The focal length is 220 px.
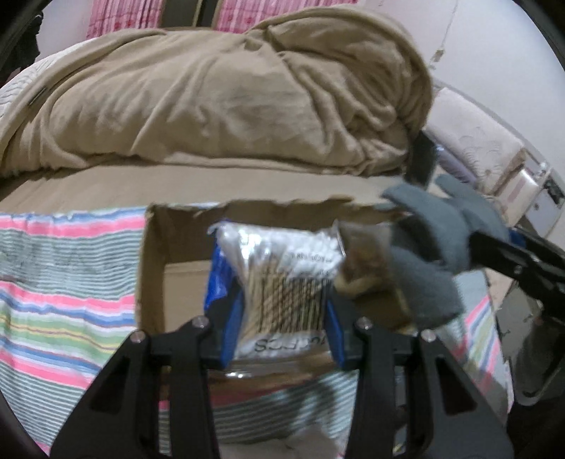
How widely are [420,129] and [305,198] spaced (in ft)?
1.48

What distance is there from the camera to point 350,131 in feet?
1.33

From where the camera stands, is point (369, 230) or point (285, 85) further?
point (285, 85)

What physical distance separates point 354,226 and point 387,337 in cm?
14.4

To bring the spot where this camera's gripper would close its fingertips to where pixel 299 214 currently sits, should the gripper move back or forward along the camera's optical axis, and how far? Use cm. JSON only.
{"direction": "forward", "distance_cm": 5.4}

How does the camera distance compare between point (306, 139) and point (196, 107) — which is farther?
point (306, 139)

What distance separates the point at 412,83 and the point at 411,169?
258mm

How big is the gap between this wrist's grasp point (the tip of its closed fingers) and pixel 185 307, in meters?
0.09

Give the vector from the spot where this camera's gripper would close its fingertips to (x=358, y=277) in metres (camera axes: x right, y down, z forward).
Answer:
(0.072, 0.011, 0.060)

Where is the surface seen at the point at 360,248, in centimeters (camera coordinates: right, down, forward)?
(7.5, 1.9, 19.5)

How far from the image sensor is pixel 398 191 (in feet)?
0.36

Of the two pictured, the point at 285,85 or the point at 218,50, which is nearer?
the point at 285,85

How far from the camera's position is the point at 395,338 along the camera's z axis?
6.9 centimetres

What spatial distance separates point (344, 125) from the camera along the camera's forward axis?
0.39 metres

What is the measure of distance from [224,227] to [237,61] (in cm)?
37.7

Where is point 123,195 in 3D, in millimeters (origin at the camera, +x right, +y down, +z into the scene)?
(-224, -47, 246)

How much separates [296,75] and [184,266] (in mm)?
384

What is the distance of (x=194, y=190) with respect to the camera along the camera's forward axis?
11.51 inches

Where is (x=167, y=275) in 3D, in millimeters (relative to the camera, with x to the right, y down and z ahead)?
(-98, 41, 165)

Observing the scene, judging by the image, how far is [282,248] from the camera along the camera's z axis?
95 millimetres

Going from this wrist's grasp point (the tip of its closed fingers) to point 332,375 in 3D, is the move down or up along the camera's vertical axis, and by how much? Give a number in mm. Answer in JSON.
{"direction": "down", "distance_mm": 85}

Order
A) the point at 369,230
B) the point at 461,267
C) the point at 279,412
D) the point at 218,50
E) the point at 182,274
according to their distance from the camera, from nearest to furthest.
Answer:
1. the point at 461,267
2. the point at 279,412
3. the point at 182,274
4. the point at 369,230
5. the point at 218,50

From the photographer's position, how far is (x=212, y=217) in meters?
0.16

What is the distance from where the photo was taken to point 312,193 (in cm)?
36.5

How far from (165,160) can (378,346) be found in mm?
365

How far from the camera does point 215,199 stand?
292 mm

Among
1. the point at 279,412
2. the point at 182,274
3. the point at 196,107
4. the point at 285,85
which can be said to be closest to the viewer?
the point at 279,412
